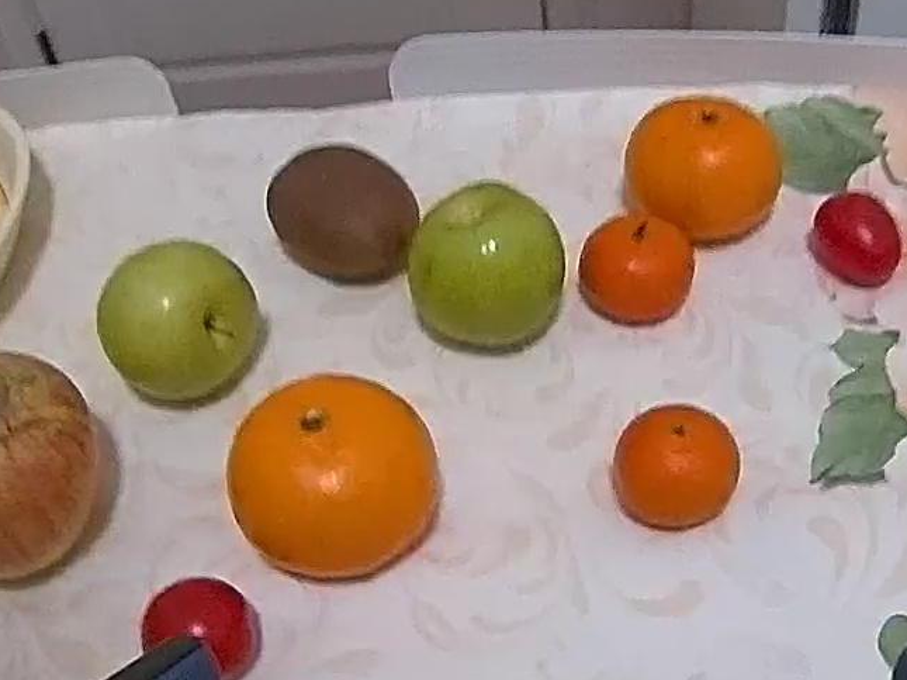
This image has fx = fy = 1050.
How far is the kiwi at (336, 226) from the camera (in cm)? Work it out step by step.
Real size ≈ 5.1 cm
Edge pixels: (321, 278), (360, 149)
Size in the image = √((360 - 321)² + (278 - 149)²) = 135 px
Distance = focal length · real size / size in the image = 1050 · 5.1 / 135 = 39.7 cm
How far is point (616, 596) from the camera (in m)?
0.302
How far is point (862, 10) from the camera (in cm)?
47.9
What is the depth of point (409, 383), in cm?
35.6
